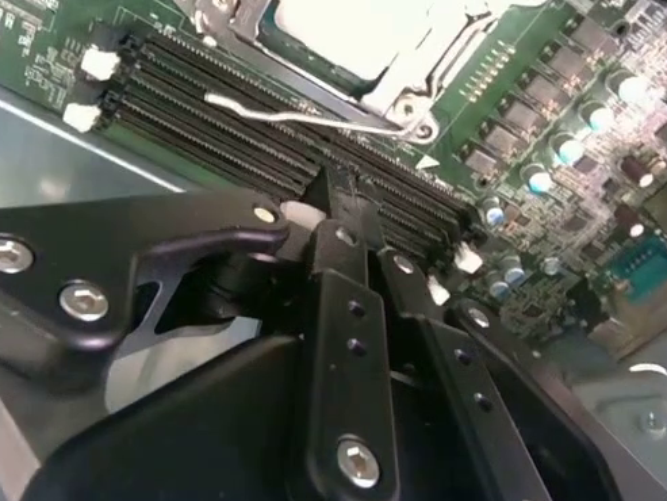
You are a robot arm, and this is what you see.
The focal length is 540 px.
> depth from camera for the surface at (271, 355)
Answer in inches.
~3.2 inches
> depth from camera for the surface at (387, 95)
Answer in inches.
~6.9 inches
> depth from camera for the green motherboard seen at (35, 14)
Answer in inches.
~6.5 inches
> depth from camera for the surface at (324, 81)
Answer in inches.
~7.0 inches
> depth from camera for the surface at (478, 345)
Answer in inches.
~4.4 inches
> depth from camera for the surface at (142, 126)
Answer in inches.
~7.3 inches
